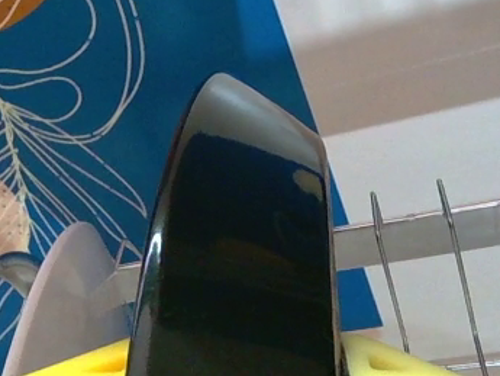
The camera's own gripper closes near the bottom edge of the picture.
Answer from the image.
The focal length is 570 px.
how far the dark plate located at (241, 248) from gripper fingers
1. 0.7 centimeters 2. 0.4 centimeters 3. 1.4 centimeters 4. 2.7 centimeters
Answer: 4. 2.7 centimeters
